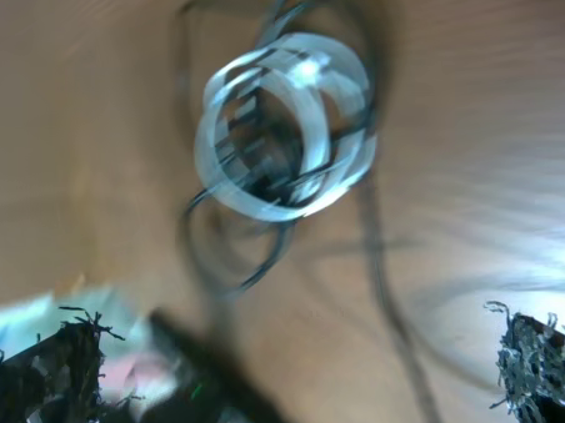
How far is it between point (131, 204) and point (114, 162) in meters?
0.076

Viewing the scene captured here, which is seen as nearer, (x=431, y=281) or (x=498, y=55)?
(x=498, y=55)

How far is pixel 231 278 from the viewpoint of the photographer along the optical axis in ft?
1.266

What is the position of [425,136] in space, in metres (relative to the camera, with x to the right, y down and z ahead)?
(0.068, -0.035, 0.190)

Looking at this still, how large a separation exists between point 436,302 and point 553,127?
0.101m

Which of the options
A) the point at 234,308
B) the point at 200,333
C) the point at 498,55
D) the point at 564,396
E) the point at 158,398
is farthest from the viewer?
the point at 200,333

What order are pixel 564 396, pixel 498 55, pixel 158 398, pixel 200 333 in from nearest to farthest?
pixel 564 396
pixel 498 55
pixel 158 398
pixel 200 333

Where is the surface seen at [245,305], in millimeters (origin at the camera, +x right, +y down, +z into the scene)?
(-34, 87, 377)

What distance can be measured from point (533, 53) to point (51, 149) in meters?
0.859

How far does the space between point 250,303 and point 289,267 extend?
82 millimetres

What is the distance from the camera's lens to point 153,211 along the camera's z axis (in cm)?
52.1

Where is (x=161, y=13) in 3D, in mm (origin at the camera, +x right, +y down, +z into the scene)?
(-111, -183, 373)

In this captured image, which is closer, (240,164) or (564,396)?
(564,396)

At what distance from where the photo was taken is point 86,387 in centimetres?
8.8

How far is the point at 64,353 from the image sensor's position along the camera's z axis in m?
0.078

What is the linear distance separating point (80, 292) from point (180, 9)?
73.6cm

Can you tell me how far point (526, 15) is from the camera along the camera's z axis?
0.475 ft

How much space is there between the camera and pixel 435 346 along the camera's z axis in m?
0.214

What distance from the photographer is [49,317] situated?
858 millimetres

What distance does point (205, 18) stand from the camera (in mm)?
316

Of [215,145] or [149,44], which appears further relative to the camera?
[149,44]

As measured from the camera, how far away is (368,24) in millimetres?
200

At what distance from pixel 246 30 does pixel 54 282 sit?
77.9cm
